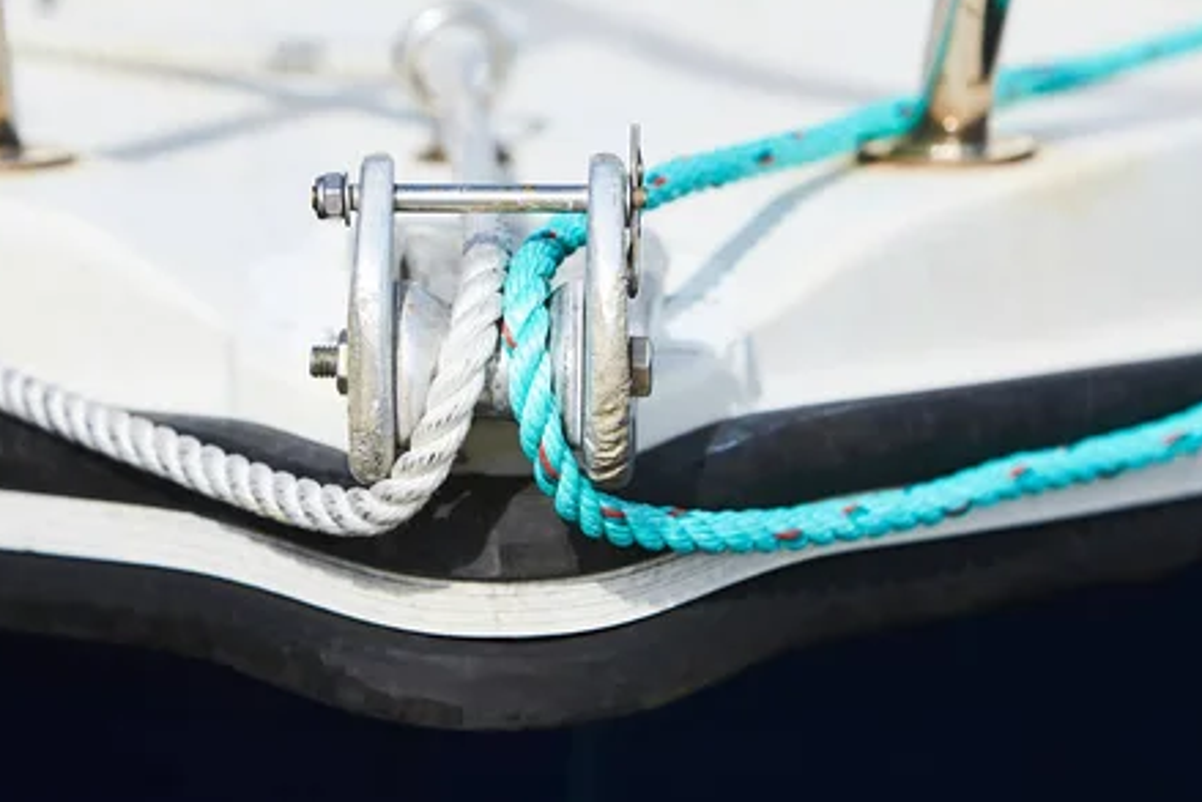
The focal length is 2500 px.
The real width of the metal bracket is roughly 90 mm.
The real width of the metal bolt at (x=453, y=198) is roughly 8 mm.
Looking through the camera, the metal bolt at (x=453, y=198) is about 763 mm away.
